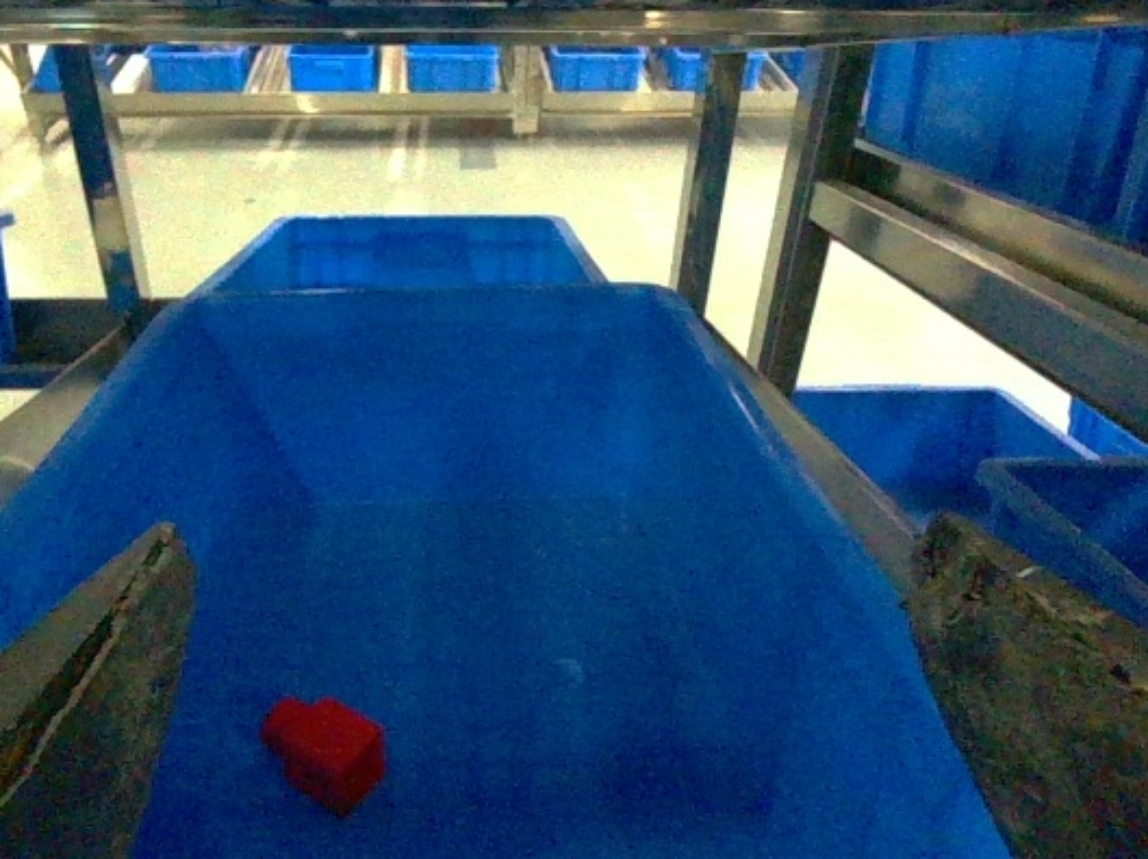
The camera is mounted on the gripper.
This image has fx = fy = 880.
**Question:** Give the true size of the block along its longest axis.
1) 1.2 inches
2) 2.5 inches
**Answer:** 2

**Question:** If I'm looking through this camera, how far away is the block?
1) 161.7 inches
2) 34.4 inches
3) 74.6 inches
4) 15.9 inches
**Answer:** 4

